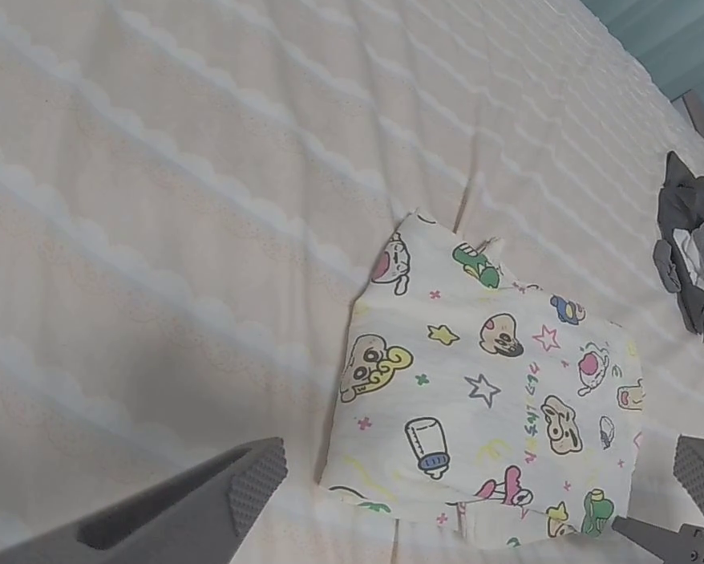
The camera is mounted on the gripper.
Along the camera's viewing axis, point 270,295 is 0.274 meters out.
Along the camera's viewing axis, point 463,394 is 0.254 meters out.
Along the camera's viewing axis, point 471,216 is 0.381 meters out.
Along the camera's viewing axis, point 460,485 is 0.229 meters out.
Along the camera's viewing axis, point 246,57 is 0.324 meters out.
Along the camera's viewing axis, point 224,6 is 0.328 meters out.
